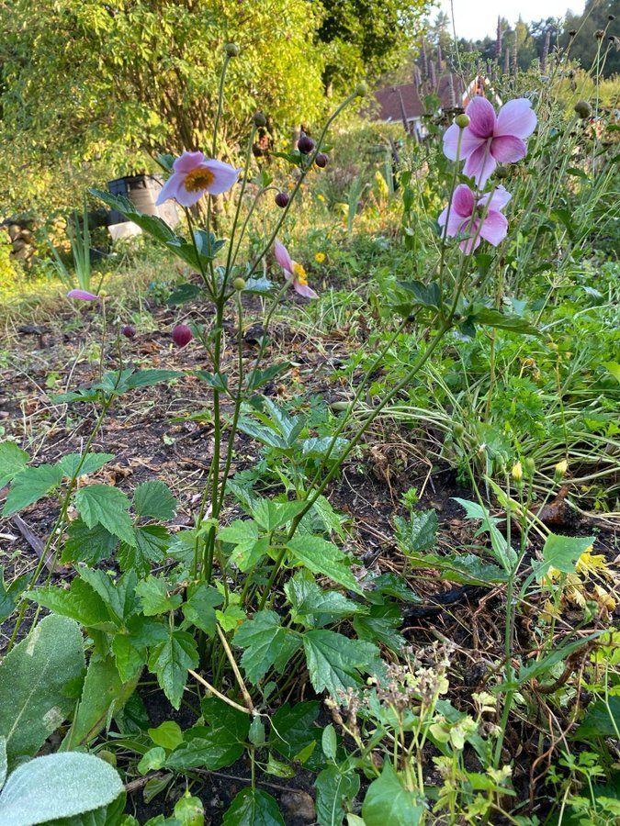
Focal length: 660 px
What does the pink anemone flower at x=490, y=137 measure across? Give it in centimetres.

roughly 6.9 centimetres

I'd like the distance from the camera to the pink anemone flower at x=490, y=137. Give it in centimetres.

It's 48.3 centimetres away.

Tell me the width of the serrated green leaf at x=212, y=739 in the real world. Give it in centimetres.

It measures about 4.5 centimetres.

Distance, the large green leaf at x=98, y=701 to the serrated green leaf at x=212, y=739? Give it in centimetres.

Best guess: 8.3 centimetres.

